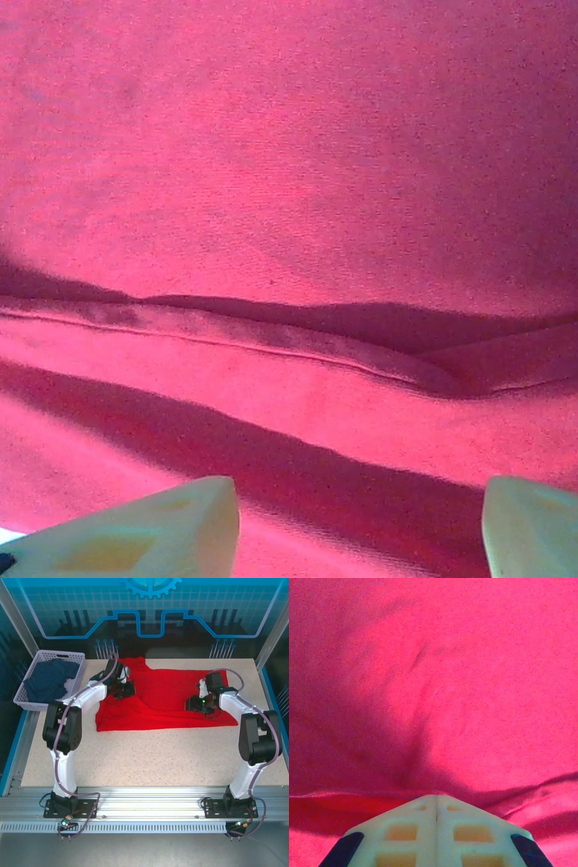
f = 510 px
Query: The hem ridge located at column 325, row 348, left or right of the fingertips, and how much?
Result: Left 1.0 centimeters.
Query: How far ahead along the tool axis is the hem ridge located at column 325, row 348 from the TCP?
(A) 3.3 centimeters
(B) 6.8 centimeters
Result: B
